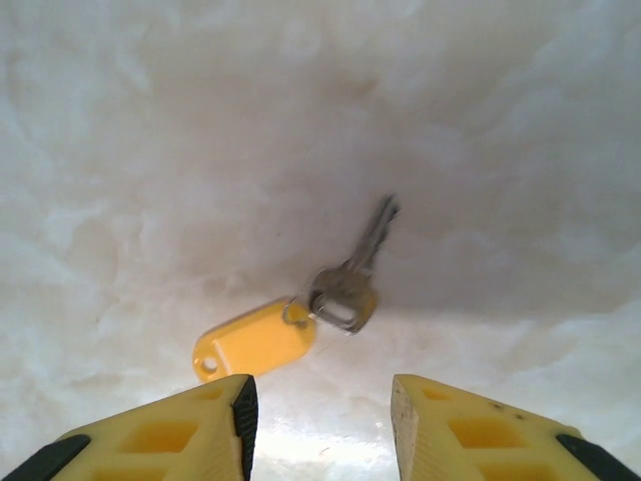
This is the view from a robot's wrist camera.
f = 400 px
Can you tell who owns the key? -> No, I can't tell.
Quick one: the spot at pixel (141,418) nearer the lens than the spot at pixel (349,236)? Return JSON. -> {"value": true}
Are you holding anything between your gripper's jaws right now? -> No, there's nothing between my jaws.
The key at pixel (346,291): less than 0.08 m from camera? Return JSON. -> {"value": false}
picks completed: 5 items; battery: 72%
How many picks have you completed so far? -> I've completed 5 picks so far.
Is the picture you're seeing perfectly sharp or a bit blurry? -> A bit blurry.
